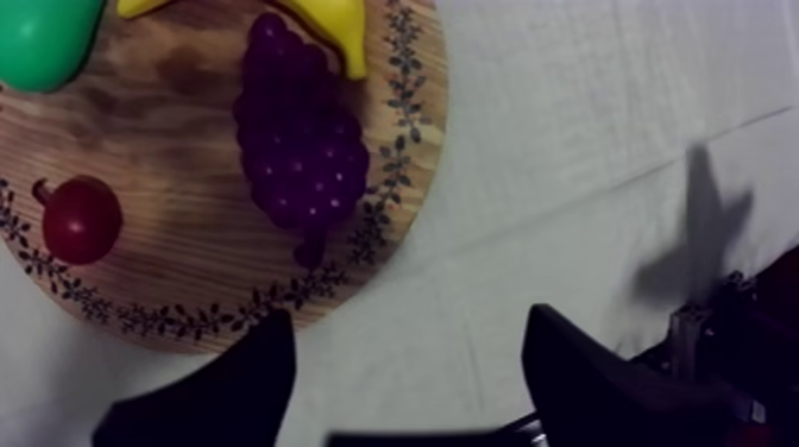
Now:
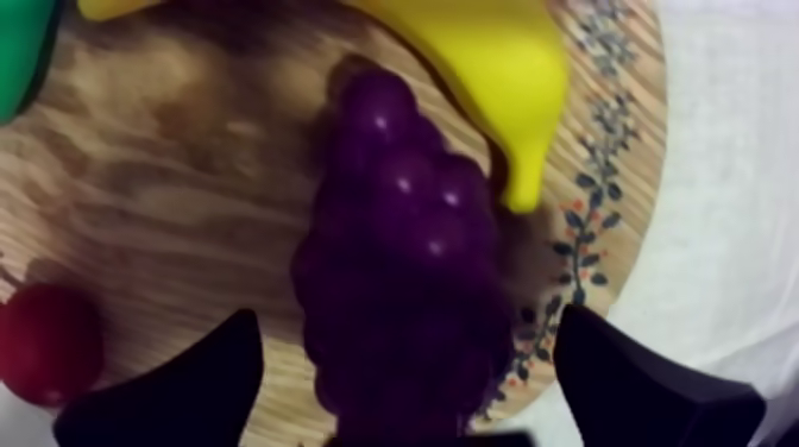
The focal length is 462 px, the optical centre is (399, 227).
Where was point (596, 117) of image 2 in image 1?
[391, 25]
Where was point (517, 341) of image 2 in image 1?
[381, 173]
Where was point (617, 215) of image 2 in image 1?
[423, 77]
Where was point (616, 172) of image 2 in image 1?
[414, 53]
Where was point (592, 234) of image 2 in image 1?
[410, 91]
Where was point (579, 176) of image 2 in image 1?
[391, 59]
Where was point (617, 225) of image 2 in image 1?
[425, 83]
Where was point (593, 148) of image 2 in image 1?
[395, 41]
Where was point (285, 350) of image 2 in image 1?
[238, 207]
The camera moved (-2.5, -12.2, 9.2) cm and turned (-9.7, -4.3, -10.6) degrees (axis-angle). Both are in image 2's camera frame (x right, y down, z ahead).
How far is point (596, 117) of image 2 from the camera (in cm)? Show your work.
Same point in image 1: (391, 25)
Lens distortion: too large to triangulate
Depth by eye ≈ 13.7 cm
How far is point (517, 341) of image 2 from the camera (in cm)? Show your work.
Same point in image 1: (381, 173)
Lens distortion: small
With the camera's turn undone = (381, 173) rotated by (9.7, 4.3, 10.6) degrees = (434, 92)
Shift in y = 92 − 341 = -249 px
Pixels from centre = 92 − 227 = -135 px
Depth = (focal length × move down − pixels from centre × move ahead) ÷ shift = (462 × (-12.2) − (-135) × 9.2) ÷ (-249) = (-5636.4 − (-1242)) ÷ (-249) = -4394.4 ÷ (-249) = 17.6 cm
